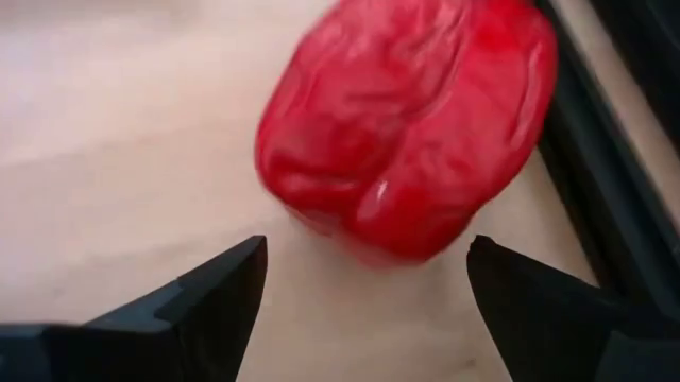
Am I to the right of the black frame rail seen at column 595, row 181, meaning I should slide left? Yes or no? no
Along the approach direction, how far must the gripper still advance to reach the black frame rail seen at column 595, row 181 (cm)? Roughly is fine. 2 cm
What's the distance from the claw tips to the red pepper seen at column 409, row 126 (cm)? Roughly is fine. 4 cm
